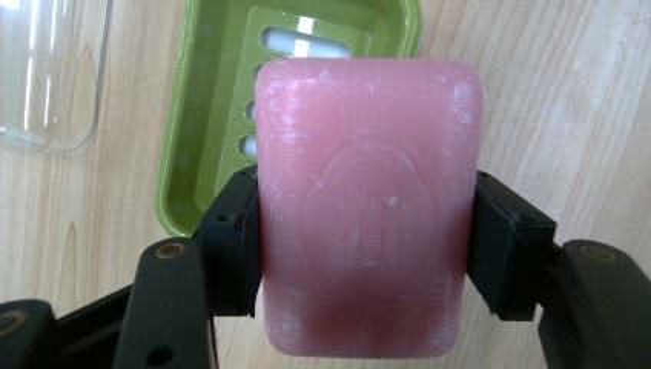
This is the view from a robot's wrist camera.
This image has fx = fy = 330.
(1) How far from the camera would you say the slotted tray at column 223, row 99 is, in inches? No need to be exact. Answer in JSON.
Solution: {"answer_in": 6}
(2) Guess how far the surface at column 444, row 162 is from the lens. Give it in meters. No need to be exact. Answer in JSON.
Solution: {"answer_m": 0.06}
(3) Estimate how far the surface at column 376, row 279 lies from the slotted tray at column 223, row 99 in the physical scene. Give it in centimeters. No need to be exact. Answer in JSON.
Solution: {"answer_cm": 12}
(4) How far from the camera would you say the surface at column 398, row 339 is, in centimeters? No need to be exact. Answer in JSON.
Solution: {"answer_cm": 8}
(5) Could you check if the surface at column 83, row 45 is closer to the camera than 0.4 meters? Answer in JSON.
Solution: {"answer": true}
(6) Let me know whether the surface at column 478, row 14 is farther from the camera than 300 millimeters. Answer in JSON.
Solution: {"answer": false}
